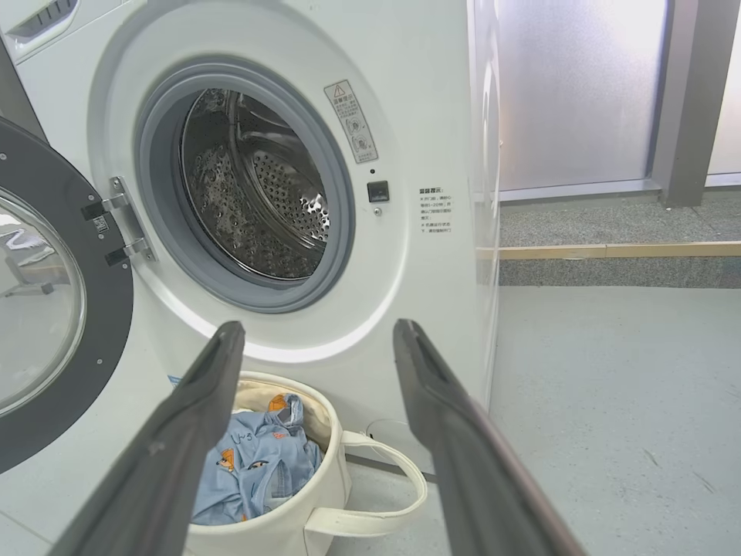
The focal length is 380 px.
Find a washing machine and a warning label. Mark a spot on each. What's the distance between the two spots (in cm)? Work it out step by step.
Washing machine: pixel (256, 186), depth ≈ 79.9 cm
Warning label: pixel (342, 99), depth ≈ 35.7 cm
Difference across the image ≈ 15.2 cm
Depth difference = 79.9 - 35.7 = 44.2 cm
Total distance = sqrt(difference across the image^2 + depth difference^2) = sqrt(15.2^2 + 44.2^2) = 46.7 cm
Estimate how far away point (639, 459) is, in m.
0.518
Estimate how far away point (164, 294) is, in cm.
60.8
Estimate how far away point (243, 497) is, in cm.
40.1
